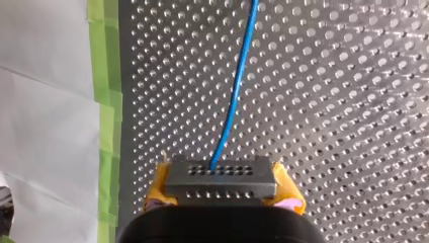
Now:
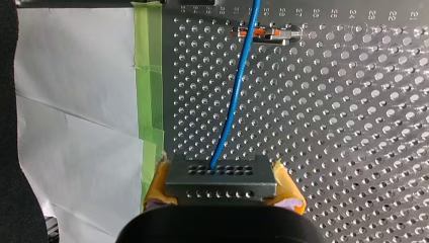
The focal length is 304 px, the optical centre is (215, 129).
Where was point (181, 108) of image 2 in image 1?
[141, 69]
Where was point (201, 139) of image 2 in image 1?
[163, 103]
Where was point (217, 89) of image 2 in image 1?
[179, 48]
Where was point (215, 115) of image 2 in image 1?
[177, 78]
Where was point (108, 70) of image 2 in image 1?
[58, 23]
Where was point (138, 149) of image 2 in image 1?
[94, 113]
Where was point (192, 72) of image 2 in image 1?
[152, 27]
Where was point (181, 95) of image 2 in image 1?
[140, 54]
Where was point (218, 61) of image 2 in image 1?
[180, 15]
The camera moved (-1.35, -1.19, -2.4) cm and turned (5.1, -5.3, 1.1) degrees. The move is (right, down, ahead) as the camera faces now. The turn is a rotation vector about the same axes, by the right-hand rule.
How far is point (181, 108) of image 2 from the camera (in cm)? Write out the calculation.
Match in image 1: (141, 69)
Lens distortion: small
Without the rotation = (141, 69) rotated by (-5.1, 5.3, -1.1) degrees = (170, 99)
Disparity in x = 170 - 181 = -11 px
Pixels from centre = 170 - 215 = -45 px
Depth = (focal length · move right - pixels from centre · move ahead) / disparity = (304 · (-1.35) - (-45) · (-2.4)) / (-11) = (-410.4 - 108) / (-11) = -518.4 / (-11) = 47.1 cm
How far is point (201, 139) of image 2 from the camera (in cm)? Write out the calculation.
Match in image 1: (163, 103)
Lens distortion: small
Without the rotation = (163, 103) rotated by (-5.1, 5.3, -1.1) degrees = (191, 131)
Disparity in x = 191 - 201 = -10 px
Pixels from centre = 191 - 215 = -24 px
Depth = (focal length · move right - pixels from centre · move ahead) / disparity = (304 · (-1.35) - (-24) · (-2.4)) / (-10) = (-410.4 - 57.6) / (-10) = -468 / (-10) = 46.8 cm
